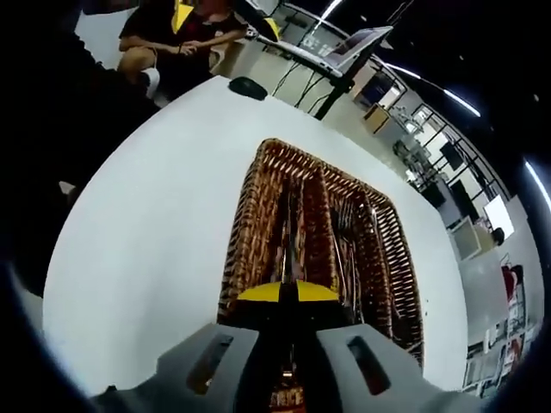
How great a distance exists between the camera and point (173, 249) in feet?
0.457

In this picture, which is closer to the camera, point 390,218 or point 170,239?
point 170,239

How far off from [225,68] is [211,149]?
6.178ft

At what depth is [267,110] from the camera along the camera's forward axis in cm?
38.1

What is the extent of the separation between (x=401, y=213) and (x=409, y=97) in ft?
19.214

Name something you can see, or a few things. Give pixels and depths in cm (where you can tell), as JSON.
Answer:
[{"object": "single slender utensil", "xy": [288, 259]}, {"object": "black computer mouse", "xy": [249, 86], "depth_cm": 36.6}, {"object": "seated person", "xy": [186, 39]}]

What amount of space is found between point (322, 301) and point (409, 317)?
0.715ft

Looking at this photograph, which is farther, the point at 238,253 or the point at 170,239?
the point at 170,239

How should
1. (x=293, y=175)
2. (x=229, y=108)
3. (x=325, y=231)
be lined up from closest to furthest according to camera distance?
(x=325, y=231), (x=293, y=175), (x=229, y=108)

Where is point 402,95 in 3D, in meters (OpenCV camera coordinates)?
(3.586, -3.217, 4.010)

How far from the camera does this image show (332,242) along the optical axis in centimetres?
17.0

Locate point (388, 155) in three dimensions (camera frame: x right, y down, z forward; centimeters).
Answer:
(242.4, -106.8, 368.2)

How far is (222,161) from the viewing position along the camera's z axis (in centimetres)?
23.0

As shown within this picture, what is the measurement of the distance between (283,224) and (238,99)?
1.023ft

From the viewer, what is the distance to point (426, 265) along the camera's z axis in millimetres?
350

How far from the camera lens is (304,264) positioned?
0.622 ft

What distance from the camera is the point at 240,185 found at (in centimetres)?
22.1

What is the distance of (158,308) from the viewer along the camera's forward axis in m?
0.102
